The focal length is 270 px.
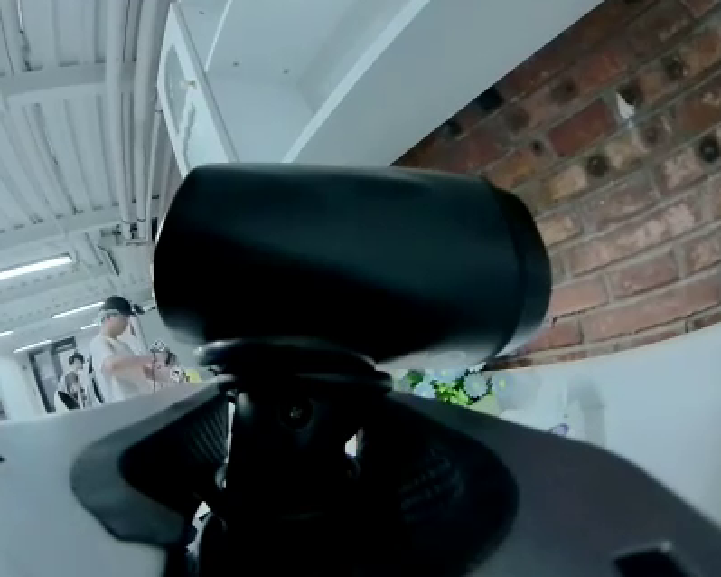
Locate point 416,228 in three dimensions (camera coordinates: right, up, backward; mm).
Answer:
(15, 16, -72)

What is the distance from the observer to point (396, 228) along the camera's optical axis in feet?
0.23

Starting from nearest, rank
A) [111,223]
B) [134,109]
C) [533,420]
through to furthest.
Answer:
1. [533,420]
2. [134,109]
3. [111,223]

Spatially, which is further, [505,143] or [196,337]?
[505,143]

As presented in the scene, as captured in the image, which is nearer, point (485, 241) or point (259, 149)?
point (485, 241)

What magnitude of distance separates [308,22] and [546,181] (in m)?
0.53

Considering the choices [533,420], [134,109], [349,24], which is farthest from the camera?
[134,109]

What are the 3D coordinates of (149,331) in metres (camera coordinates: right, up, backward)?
(-1.798, -0.433, -1.917)

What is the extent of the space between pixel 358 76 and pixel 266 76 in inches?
16.87

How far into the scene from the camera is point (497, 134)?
16.17 inches

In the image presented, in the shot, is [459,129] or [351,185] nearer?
[351,185]

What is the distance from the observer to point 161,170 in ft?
6.14

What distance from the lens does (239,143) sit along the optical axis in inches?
15.88

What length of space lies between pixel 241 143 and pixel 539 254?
1.584 feet

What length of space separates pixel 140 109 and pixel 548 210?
2.00 metres

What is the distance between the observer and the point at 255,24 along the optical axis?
13.12 inches

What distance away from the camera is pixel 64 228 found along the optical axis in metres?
1.76

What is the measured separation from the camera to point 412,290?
72 millimetres

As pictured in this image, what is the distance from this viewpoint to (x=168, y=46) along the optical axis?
1.434 ft

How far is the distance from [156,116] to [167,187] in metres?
1.00

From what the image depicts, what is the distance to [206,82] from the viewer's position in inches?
15.19

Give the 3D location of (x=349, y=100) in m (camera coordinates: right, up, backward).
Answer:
(-0.004, 0.191, -0.242)

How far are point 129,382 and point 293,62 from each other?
1.67 m
